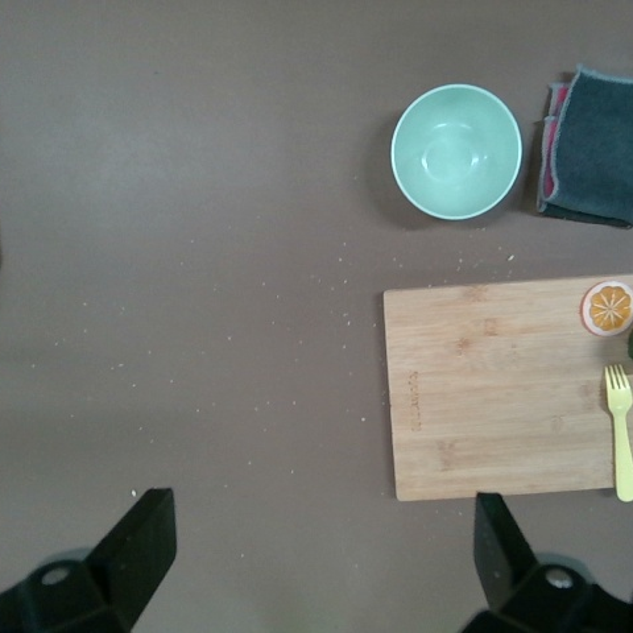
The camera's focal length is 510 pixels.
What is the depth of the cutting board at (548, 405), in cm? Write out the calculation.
Physical span ≈ 23.8 cm
Edge pixels: (541, 281), (553, 491)
Span in the image = √((553 − 541)² + (491 − 281)²) = 210 px
Distance = focal length × physical span ÷ span in the image = 510 × 23.8 ÷ 210 = 57.8 cm
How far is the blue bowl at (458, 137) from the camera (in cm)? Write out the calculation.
Physical span ≈ 12.1 cm
Edge pixels: (456, 85), (456, 219)
Span in the image = 219 − 85 = 134 px
Distance = focal length × physical span ÷ span in the image = 510 × 12.1 ÷ 134 = 46.1 cm
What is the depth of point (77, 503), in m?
0.597
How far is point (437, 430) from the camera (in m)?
0.557
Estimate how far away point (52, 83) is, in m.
0.515
